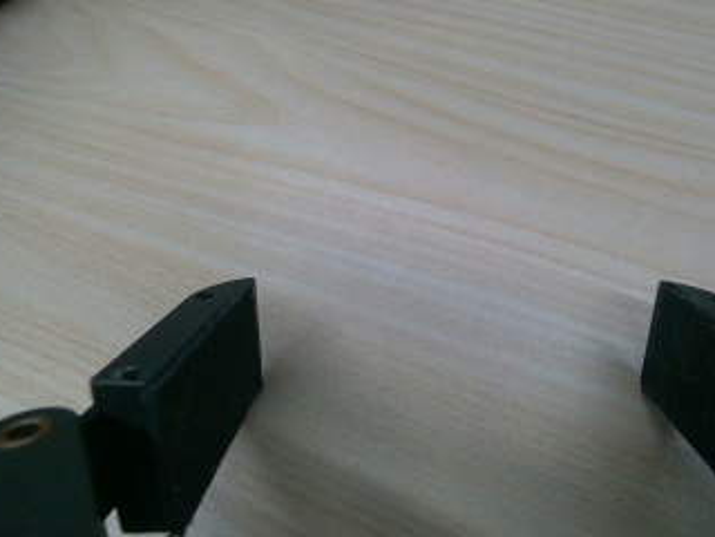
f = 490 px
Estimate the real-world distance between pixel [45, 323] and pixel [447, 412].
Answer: About 0.092 m
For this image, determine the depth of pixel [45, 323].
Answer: About 0.116 m
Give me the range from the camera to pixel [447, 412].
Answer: About 0.098 m
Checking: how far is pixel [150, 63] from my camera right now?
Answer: About 0.158 m
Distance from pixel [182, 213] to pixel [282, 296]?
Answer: About 0.037 m
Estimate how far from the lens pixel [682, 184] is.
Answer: About 0.121 m
